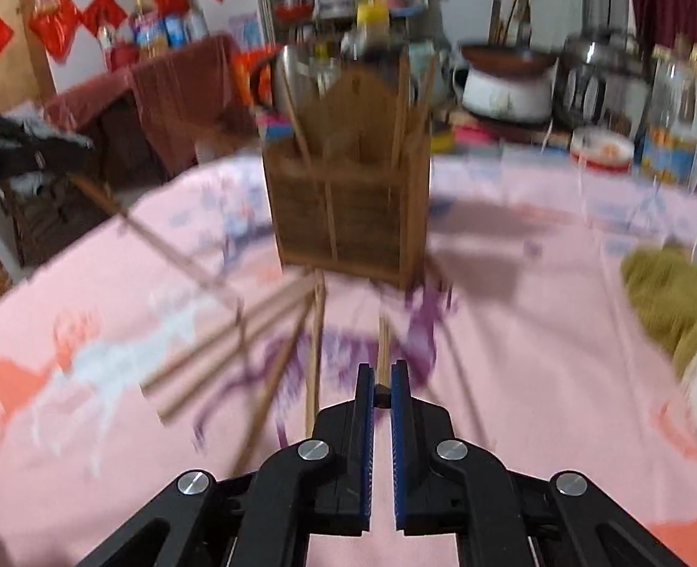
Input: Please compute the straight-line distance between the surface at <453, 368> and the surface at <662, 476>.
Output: 17.4 centimeters.
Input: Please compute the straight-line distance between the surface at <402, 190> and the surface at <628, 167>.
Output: 46.8 centimeters.
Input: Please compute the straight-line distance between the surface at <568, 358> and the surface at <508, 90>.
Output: 70.1 centimeters.
